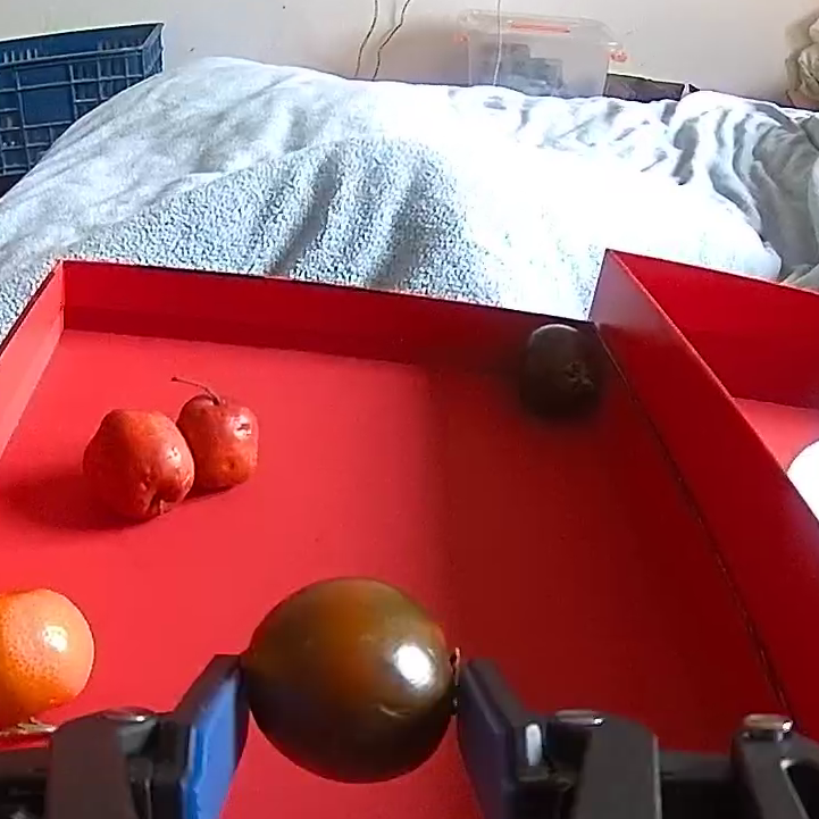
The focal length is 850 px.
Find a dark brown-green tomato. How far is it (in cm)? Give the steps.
Pixel: (345, 670)
Edge pixels: (277, 605), (428, 757)
Span in pixels = √((428 − 277)² + (757 − 605)²) = 214 px
Physical span ≈ 3.6 cm
Distance = focal length × physical span / span in pixels = 850 × 3.6 / 214 = 14.3 cm
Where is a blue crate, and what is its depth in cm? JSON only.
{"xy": [17, 91], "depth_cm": 153.8}
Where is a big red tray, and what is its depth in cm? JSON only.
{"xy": [636, 558], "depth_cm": 28.9}
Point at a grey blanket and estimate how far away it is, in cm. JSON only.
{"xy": [535, 168], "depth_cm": 48.9}
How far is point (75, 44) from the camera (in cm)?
170.2
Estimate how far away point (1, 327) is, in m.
0.377
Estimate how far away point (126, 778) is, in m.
0.085
